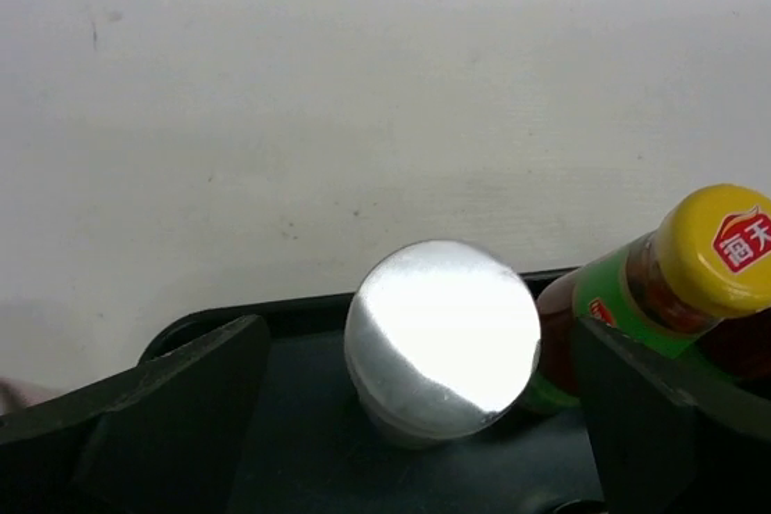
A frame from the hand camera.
To fit around the plain silver-lidded jar, the fingers should spread 5.8cm.
